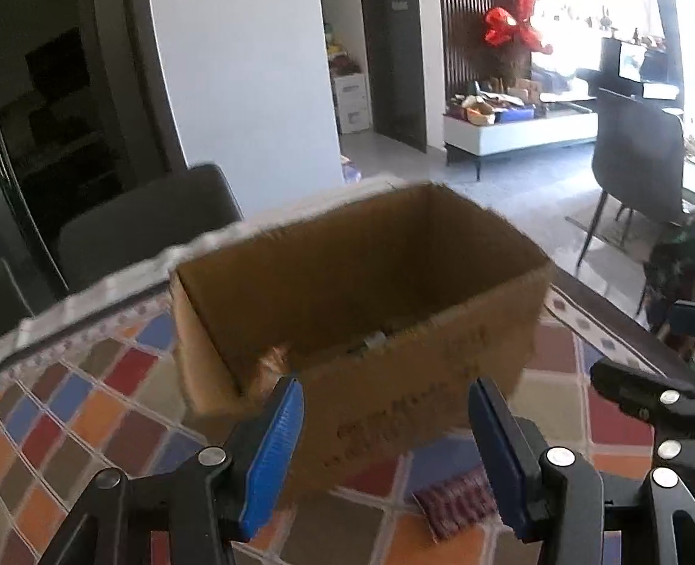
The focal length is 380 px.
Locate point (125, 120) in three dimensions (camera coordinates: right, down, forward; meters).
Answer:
(-0.882, -0.626, 1.178)

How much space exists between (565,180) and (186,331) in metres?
2.64

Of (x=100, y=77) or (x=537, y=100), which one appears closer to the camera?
(x=100, y=77)

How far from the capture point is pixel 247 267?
0.943ft

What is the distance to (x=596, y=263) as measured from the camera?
152.8cm

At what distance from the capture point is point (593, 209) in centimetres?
187.6

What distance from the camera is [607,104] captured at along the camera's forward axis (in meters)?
0.95

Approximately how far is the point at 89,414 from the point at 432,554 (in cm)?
39.2

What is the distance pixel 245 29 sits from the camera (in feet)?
3.40

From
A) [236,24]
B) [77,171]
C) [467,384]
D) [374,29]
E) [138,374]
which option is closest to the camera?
[467,384]

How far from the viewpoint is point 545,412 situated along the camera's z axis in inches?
11.02

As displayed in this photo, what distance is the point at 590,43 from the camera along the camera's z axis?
7.621 ft

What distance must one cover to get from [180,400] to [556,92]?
3.39m

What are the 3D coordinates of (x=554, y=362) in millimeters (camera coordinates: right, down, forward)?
(200, 78, 318)

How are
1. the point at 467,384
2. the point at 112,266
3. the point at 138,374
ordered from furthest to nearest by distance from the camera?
the point at 112,266 > the point at 138,374 > the point at 467,384

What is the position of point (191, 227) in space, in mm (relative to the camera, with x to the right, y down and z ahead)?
(-287, -101, 637)

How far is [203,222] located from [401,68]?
2.92 meters

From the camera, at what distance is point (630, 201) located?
1091 mm

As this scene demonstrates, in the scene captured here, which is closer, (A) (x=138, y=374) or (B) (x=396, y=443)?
(B) (x=396, y=443)

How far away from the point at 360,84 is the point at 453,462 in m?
3.58

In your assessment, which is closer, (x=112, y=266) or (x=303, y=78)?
(x=112, y=266)

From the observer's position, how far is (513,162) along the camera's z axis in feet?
8.22

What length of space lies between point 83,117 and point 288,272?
10.762ft
